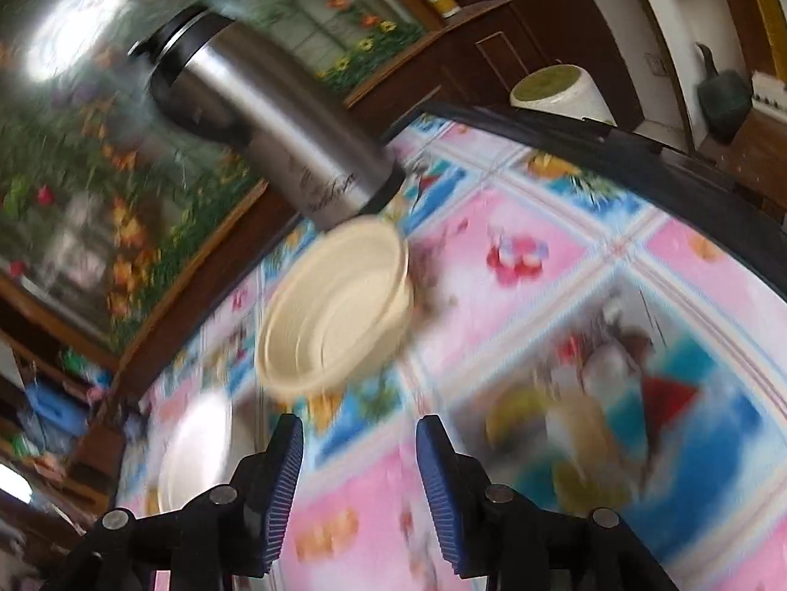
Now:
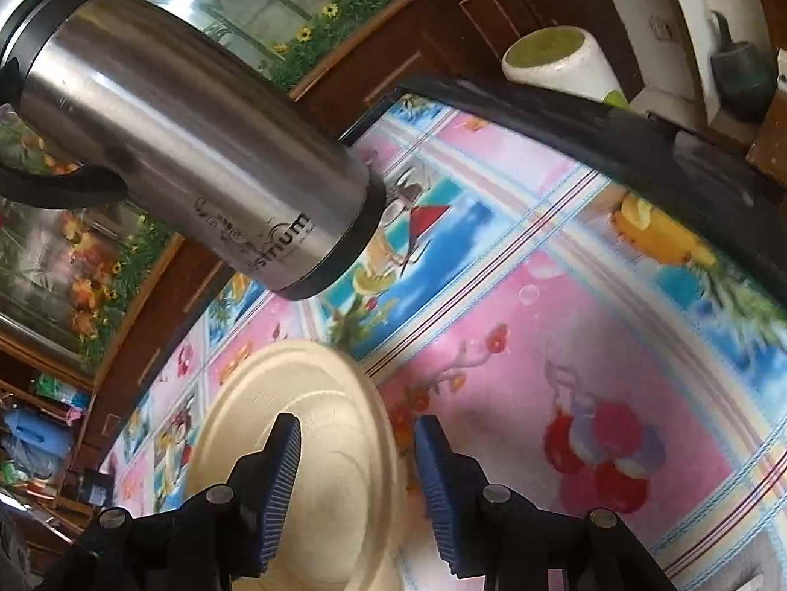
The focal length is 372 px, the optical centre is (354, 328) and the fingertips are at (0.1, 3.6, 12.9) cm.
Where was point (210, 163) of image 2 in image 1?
[299, 138]
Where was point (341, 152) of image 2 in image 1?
[378, 145]
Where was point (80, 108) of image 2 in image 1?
[220, 94]
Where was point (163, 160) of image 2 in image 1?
[270, 133]
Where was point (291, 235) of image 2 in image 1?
[344, 186]
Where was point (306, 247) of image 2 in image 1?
[352, 196]
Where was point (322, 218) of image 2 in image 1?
[364, 181]
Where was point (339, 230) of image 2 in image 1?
[373, 189]
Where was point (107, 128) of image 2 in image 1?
[237, 109]
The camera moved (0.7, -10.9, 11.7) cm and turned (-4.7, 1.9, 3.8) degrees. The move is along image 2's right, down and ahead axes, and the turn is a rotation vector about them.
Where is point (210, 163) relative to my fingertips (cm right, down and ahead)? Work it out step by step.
In image 1: (299, 138)
Lens distortion: too large to triangulate
Depth ~ 18.6 cm
Right of the camera ~ -8.2 cm
Down from the camera ~ -9.4 cm
Offset = (right, down, depth) - fingertips = (-8.2, -9.4, 18.6) - (0.1, 3.6, 12.9) = (-8.3, -13.0, 5.7) cm
Between the fingers? no
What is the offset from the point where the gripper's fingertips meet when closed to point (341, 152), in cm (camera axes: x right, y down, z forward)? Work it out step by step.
In image 1: (378, 145)
Lens distortion: too large to triangulate
Depth ~ 23.0 cm
Right of the camera ~ -0.9 cm
Down from the camera ~ -11.8 cm
Offset = (right, down, depth) - fingertips = (-0.9, -11.8, 23.0) - (0.1, 3.6, 12.9) = (-1.0, -15.4, 10.1) cm
Between the fingers? no
